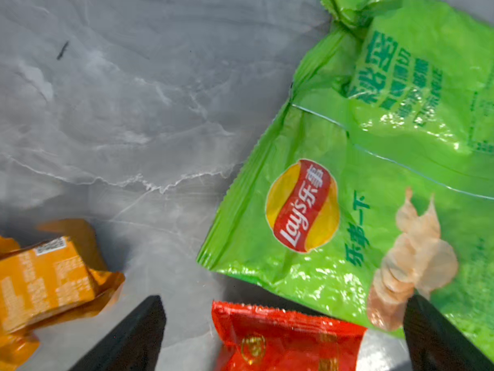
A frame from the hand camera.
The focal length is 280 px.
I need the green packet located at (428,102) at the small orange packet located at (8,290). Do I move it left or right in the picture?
left

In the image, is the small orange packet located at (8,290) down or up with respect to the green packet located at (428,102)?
down

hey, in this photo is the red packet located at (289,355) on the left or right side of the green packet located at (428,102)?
left

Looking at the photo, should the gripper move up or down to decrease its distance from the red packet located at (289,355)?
down

